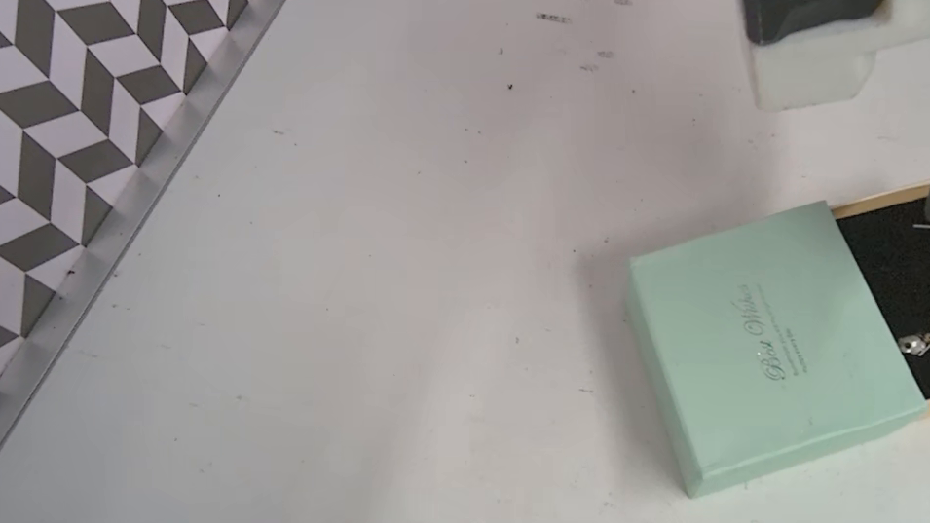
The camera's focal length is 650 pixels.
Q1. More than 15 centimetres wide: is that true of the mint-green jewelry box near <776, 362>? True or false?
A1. False.

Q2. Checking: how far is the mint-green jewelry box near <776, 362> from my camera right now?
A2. 25.6 centimetres.

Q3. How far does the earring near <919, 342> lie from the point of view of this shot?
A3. 27.2 centimetres.

